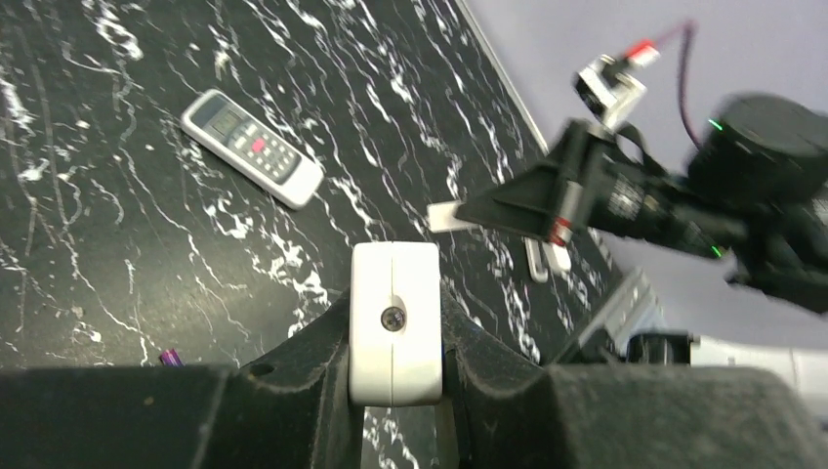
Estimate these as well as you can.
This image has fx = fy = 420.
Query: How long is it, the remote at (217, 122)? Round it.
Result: 14 centimeters
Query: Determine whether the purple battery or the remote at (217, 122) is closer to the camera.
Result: the purple battery
